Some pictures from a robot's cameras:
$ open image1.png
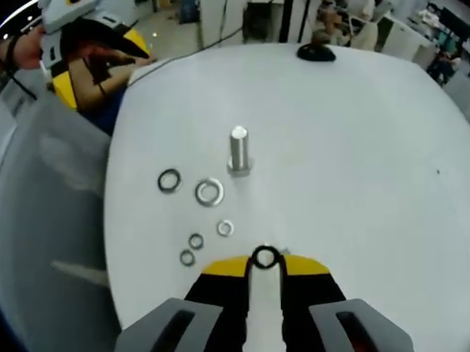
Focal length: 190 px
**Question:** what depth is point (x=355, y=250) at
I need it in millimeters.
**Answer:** 185 mm

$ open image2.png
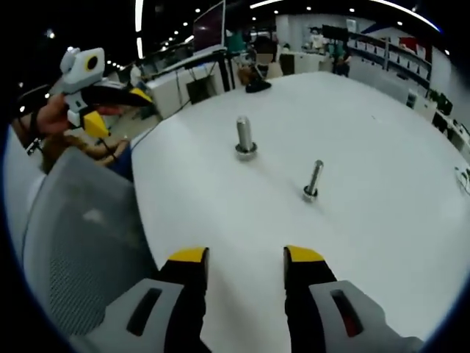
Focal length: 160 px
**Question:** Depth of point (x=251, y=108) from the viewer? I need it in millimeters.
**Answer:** 387 mm

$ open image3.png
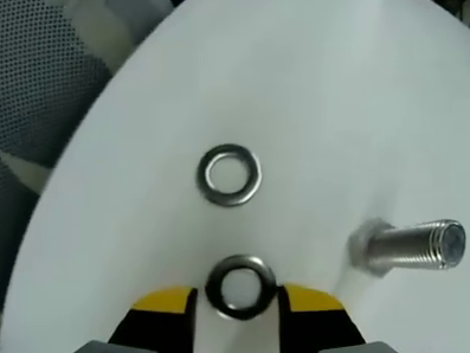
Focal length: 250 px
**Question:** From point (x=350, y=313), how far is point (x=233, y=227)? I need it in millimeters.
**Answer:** 83 mm

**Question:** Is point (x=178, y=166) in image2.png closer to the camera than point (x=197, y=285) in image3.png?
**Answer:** no

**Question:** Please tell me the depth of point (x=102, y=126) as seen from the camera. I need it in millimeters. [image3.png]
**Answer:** 152 mm

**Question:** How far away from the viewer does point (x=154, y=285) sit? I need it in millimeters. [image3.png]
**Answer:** 122 mm

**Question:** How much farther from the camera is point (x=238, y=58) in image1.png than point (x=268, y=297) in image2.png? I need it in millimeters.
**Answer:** 272 mm

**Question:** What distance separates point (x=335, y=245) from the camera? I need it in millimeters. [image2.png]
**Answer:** 138 mm

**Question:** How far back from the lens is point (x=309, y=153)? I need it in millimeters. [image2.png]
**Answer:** 240 mm

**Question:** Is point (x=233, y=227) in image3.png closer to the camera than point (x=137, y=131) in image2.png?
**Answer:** yes

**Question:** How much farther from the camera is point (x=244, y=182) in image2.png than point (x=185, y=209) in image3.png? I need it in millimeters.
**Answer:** 85 mm

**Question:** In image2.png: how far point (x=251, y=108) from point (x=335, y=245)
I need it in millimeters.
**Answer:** 370 mm

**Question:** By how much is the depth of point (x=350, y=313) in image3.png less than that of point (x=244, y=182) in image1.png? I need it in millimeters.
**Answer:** 123 mm

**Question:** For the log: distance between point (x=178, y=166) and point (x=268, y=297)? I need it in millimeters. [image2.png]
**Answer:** 250 mm

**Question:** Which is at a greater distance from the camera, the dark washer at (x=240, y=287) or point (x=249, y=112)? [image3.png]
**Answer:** point (x=249, y=112)

